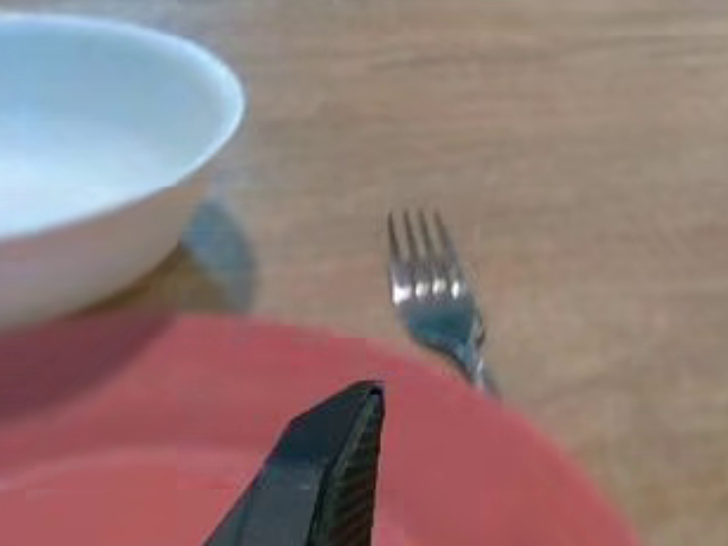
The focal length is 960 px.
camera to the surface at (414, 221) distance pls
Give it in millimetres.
It's 320 millimetres away.
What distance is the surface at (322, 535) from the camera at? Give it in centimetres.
About 8 centimetres from the camera.
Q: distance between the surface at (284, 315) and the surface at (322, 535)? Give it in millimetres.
190 millimetres or so.
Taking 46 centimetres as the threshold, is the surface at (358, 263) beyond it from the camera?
No
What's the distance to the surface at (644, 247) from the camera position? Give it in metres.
It's about 0.31 metres away.
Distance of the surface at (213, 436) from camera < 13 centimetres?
No
